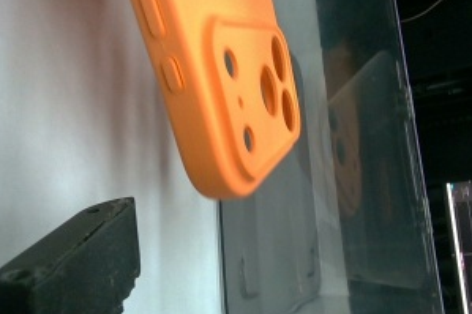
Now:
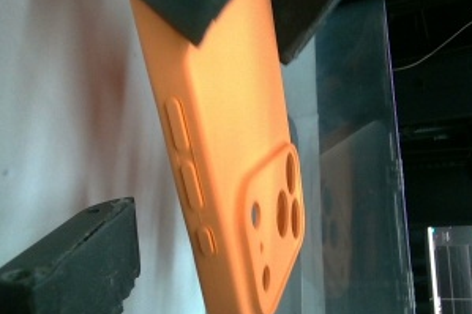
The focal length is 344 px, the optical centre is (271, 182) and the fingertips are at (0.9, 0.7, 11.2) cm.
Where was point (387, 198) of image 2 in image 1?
[397, 124]
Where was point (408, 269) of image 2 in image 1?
[423, 197]
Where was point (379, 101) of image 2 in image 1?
[383, 23]
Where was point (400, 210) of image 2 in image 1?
[411, 139]
